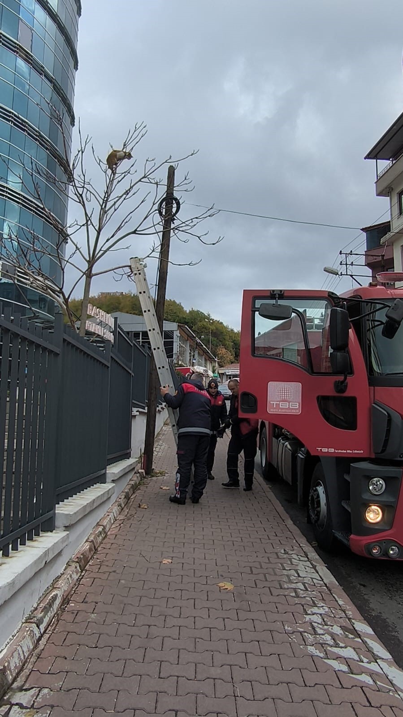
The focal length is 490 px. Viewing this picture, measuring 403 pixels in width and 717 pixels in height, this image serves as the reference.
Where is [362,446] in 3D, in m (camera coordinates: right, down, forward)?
(1.52, 0.83, 4.60)

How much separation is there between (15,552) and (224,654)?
1.41m

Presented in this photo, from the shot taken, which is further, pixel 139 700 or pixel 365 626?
pixel 365 626

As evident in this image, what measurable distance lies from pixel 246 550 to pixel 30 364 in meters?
3.11

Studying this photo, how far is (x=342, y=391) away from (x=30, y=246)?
18.5 feet

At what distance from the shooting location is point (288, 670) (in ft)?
9.17

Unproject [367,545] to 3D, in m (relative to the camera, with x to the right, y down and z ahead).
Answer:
(1.38, 1.56, 4.04)

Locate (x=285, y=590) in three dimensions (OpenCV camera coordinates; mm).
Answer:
(682, 1888, 3951)

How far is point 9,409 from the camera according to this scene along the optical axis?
2.72 metres

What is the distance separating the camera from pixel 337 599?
12.5 feet

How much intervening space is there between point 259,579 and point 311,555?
0.89 metres

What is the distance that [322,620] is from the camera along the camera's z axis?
3463 millimetres

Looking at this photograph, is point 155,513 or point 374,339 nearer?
point 374,339

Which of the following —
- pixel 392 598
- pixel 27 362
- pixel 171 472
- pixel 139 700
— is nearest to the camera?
pixel 139 700

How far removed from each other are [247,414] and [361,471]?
1.65m

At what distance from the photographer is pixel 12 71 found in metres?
33.2

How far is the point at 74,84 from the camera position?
138 feet

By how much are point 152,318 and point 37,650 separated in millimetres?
4913

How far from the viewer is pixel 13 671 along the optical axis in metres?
2.54

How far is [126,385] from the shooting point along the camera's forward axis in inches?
286

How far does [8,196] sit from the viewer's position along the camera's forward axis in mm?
30625

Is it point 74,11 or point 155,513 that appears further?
point 74,11

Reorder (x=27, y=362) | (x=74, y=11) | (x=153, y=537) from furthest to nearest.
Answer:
(x=74, y=11) → (x=153, y=537) → (x=27, y=362)
